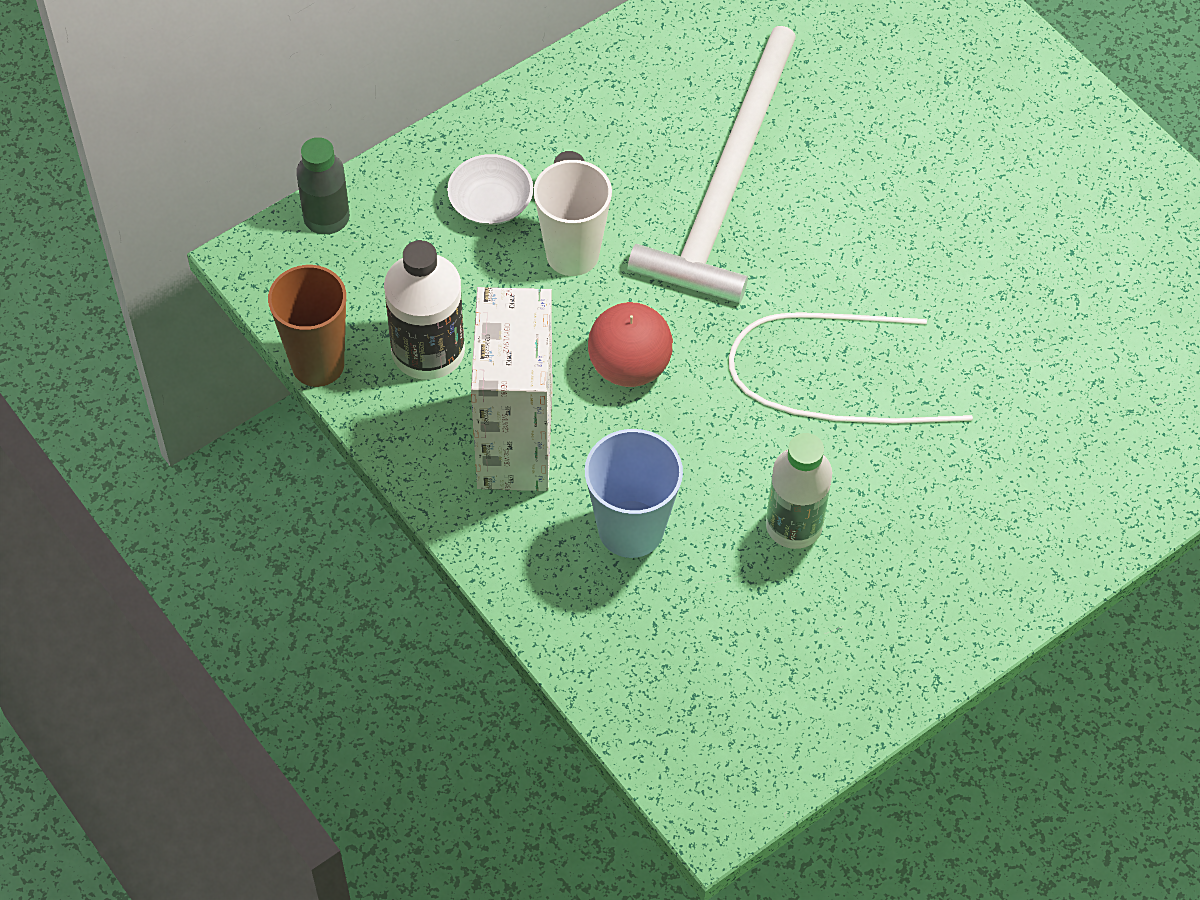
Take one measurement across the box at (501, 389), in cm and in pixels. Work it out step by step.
Physical size: about 6.7 cm
Edges: (471, 389), (551, 389)
Size in pixels = 551 - 471 = 80 px
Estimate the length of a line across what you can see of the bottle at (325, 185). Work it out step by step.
Physical size: about 4.2 cm
Edges: (299, 189), (345, 182)
Size in pixels = sqrt((345 - 299)^2 + (189 - 182)^2) = 47 px
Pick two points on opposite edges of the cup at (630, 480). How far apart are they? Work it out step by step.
Physical size: about 11.2 cm
Edges: (607, 548), (647, 431)
Size in pixels = sqrt((647 - 607)^2 + (548 - 431)^2) = 124 px
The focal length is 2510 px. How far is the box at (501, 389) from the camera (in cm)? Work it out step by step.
Depth = focal length * physical size / size in pixels = 2510 * 6.7 / 80 = 210.2 cm
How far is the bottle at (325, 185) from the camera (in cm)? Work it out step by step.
Depth = focal length * physical size / size in pixels = 2510 * 4.2 / 47 = 224.3 cm
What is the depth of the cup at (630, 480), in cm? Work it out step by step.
Depth = focal length * physical size / size in pixels = 2510 * 11.2 / 124 = 226.7 cm
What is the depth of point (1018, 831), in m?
2.750
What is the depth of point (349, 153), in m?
2.738
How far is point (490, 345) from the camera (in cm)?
211.5
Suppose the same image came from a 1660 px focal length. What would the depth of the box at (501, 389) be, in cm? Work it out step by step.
Depth = focal length * physical size / size in pixels = 1660 * 6.7 / 80 = 139.0 cm
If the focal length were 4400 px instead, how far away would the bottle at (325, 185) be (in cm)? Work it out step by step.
Depth = focal length * physical size / size in pixels = 4400 * 4.2 / 47 = 393.2 cm
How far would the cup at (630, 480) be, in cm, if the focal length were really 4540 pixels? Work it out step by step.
Depth = focal length * physical size / size in pixels = 4540 * 11.2 / 124 = 410.1 cm
